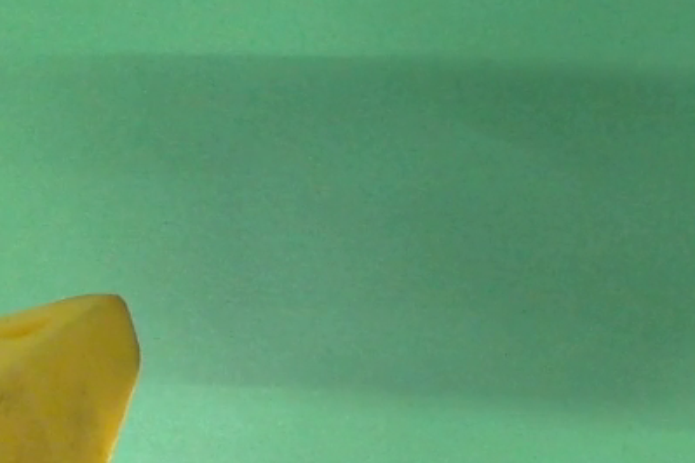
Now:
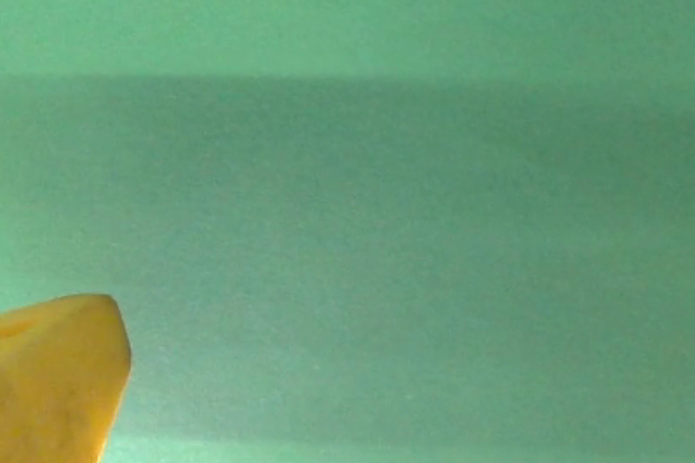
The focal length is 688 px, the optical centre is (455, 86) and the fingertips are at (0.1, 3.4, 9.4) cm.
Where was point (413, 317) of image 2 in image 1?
[409, 280]
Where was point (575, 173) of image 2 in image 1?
[546, 148]
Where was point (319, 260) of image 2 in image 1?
[327, 228]
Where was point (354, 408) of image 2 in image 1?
[357, 363]
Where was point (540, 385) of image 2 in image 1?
[519, 343]
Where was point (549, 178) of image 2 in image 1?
[525, 153]
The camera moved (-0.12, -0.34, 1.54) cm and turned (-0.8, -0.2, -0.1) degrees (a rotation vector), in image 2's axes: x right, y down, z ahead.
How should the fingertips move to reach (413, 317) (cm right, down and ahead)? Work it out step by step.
Same point in image 1: (409, 280)
Lens distortion: small
With the camera's turn undone = (409, 280) rotated by (0.8, 0.2, 0.1) degrees = (411, 270)
Shift in y = 270 − 317 = -47 px
Pixels from centre = 270 − 86 = 184 px
Depth = (focal length × move down − pixels from centre × move ahead) ÷ shift = (688 × (-0.34) − 184 × 1.54) ÷ (-47) = (-233.92 − 283.36) ÷ (-47) = -517.28 ÷ (-47) = 11.0 cm
Right of the camera = (x − centre x) × depth ÷ focal length = (413 − 455) × 11.0 ÷ 688 = -0.7 cm
Down from the camera = (y − centre y) × depth ÷ focal length = (317 − 86) × 11.0 ÷ 688 = 3.7 cm
Offset = (right, down, depth) − fingertips = (-0.7, 3.7, 11.0) − (0.1, 3.4, 9.4) = (-0.8, 0.3, 1.6) cm
Would closing now pinch that exact spot? maybe
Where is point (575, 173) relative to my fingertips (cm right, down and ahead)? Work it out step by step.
Same point in image 1: (546, 148)
Lens distortion: small
With the camera's turn undone = (546, 148) rotated by (0.8, 0.2, 0.1) degrees = (548, 139)
Shift in y = 139 − 173 = -34 px
Pixels from centre = 139 − 86 = 53 px
Depth = (focal length × move down − pixels from centre × move ahead) ÷ shift = (688 × (-0.34) − 53 × 1.54) ÷ (-34) = (-233.92 − 81.62) ÷ (-34) = -315.54 ÷ (-34) = 9.3 cm
Right of the camera = (x − centre x) × depth ÷ focal length = (575 − 455) × 9.3 ÷ 688 = 1.6 cm
Down from the camera = (y − centre y) × depth ÷ focal length = (173 − 86) × 9.3 ÷ 688 = 1.2 cm
Offset = (right, down, depth) − fingertips = (1.6, 1.2, 9.3) − (0.1, 3.4, 9.4) = (1.5, -2.2, -0.1) cm
Would closing now pinch that exact spot? no
